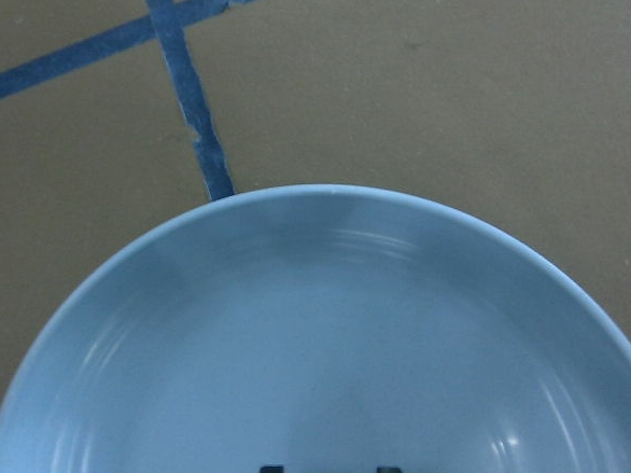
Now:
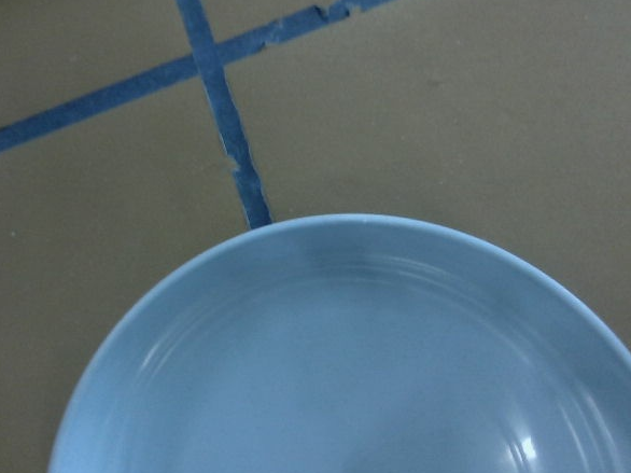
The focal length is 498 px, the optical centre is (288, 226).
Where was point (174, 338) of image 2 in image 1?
[126, 324]
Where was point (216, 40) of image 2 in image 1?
[176, 0]
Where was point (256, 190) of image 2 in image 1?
[219, 162]
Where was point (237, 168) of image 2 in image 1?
[198, 139]
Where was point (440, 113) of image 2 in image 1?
[418, 78]
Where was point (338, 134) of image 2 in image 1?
[308, 101]
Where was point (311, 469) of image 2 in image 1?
[277, 465]
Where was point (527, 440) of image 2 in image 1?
[510, 430]
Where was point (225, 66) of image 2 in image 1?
[185, 28]
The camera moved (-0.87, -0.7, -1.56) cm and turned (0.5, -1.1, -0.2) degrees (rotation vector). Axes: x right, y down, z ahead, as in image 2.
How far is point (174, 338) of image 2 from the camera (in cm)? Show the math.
Same point in image 1: (126, 324)
Lens distortion: small
Without the rotation = (126, 324) rotated by (-0.5, 1.1, 0.2) degrees = (136, 327)
Disparity in x = 136 − 174 = -38 px
Pixels from centre = 136 − 288 = -152 px
Depth = (focal length × move right − pixels from centre × move ahead) / disparity = (498 × (-0.87) − (-152) × (-1.56)) / (-38) = (-433.26 − 237.12) / (-38) = -670.38 / (-38) = 17.6 cm
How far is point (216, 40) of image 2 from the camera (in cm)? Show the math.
Same point in image 1: (176, 0)
Lens distortion: small
Without the rotation = (176, 0) rotated by (-0.5, 1.1, 0.2) degrees = (187, 6)
Disparity in y = 6 − 40 = -34 px
Pixels from centre = 6 − 226 = -220 px
Depth = (focal length × move down − pixels from centre × move ahead) / disparity = (498 × (-0.7) − (-220) × (-1.56)) / (-34) = (-348.6 − 343.2) / (-34) = -691.8 / (-34) = 20.3 cm
